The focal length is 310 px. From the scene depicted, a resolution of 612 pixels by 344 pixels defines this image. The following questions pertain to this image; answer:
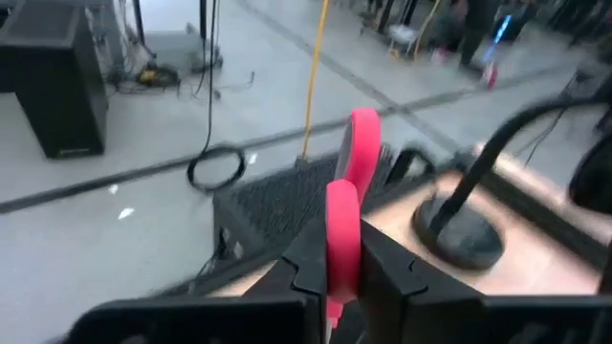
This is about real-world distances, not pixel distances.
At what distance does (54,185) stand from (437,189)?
163.7 centimetres

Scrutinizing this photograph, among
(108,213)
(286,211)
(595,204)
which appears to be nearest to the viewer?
(595,204)

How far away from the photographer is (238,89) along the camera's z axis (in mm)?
2407

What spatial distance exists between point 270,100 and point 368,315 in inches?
93.95

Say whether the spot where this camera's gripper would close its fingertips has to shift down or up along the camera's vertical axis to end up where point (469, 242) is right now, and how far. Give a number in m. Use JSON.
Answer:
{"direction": "down", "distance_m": 0.070}

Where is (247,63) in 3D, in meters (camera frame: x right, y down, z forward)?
(-0.552, -1.010, 2.790)

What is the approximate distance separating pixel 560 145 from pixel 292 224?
2956 mm

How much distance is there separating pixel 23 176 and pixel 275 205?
4.516ft

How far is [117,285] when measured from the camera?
3.678 feet

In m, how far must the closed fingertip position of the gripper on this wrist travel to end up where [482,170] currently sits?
0.378

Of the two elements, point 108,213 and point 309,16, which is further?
point 309,16

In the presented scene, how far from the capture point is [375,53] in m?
3.692

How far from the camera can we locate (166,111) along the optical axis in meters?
1.997

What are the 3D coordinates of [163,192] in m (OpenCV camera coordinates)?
(-0.700, 0.083, 1.488)

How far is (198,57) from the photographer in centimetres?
256.8

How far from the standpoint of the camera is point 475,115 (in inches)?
114.50

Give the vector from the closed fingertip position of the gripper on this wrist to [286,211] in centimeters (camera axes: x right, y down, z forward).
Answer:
(-6.6, 7.3, 67.6)

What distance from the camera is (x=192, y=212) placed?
1429 millimetres

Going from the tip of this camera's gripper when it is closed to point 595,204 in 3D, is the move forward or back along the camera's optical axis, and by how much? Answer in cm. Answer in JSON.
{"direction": "forward", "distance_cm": 17.2}

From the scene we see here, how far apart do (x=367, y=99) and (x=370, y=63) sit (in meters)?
0.920

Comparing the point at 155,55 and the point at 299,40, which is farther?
the point at 299,40

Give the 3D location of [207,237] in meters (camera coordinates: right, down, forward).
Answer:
(-0.435, 0.269, 1.340)

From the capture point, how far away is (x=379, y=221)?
445 millimetres

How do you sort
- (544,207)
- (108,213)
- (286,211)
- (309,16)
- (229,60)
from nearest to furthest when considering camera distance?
(544,207) → (286,211) → (108,213) → (229,60) → (309,16)

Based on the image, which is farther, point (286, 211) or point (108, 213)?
point (108, 213)

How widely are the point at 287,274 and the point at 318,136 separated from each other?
209.7 centimetres

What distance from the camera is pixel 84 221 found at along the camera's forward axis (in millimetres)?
1296
